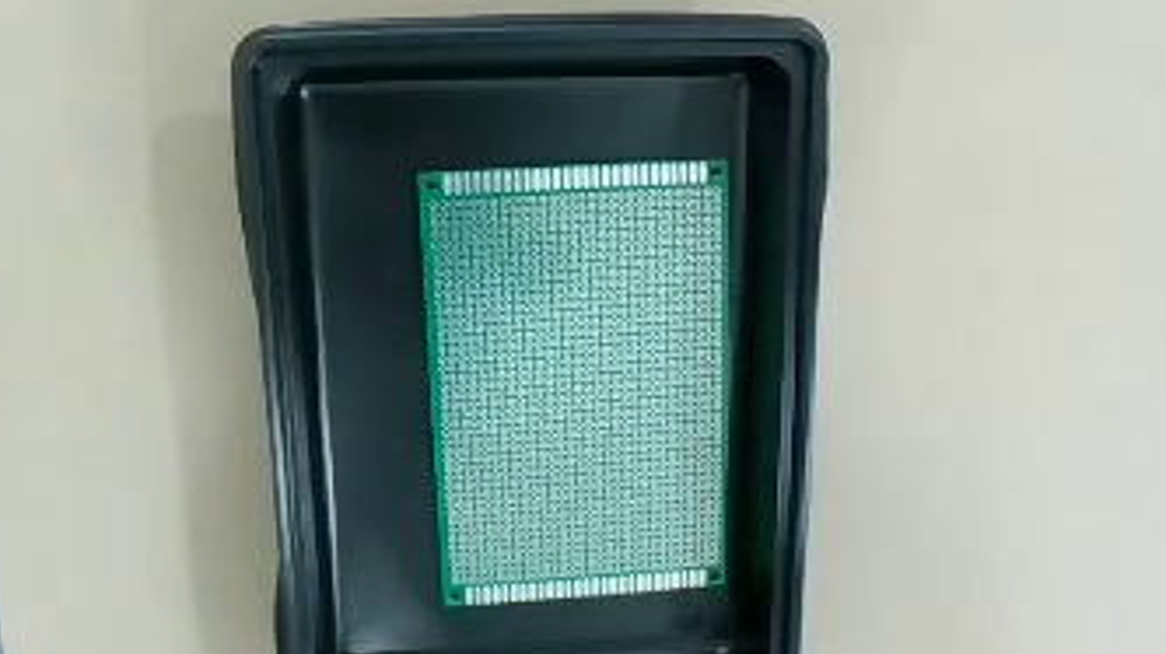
[request] How long is the green BCB at pixel (579, 382), measured along its longest visible side?
a) 19 inches
b) 10 inches
c) 5 inches
d) 40 inches
[reply] c
[request] how wide would u say the green BCB at pixel (579, 382) is
a) 5 inches
b) 2 inches
c) 1 inch
d) 3 inches
[reply] d
[request] Let me know the depth of the green BCB at pixel (579, 382).
a) 13 inches
b) 25 inches
[reply] a
